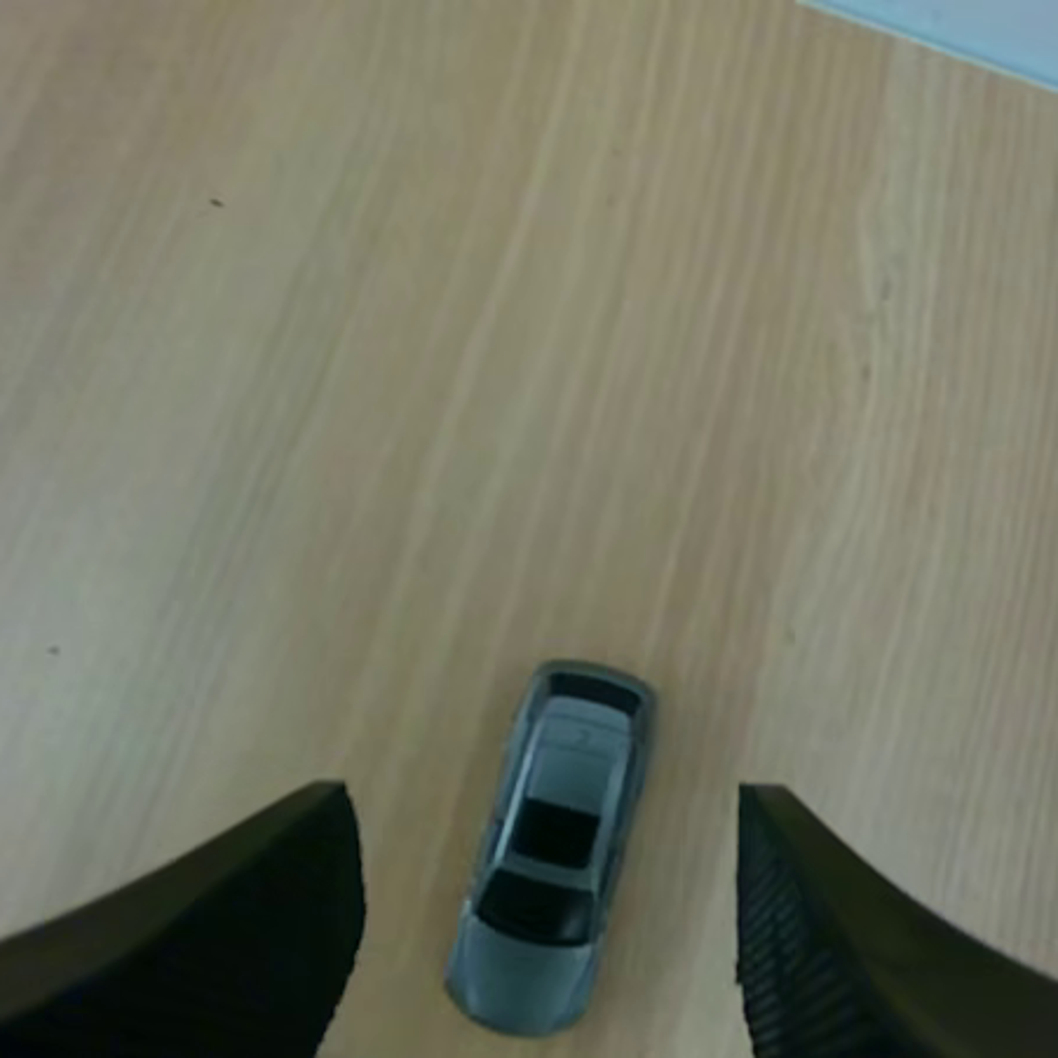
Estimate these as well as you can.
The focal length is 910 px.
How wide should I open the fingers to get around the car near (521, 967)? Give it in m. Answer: Approx. 0.025 m
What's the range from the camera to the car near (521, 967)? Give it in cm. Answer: Approx. 16.0 cm
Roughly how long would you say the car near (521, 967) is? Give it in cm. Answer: Approx. 6.7 cm
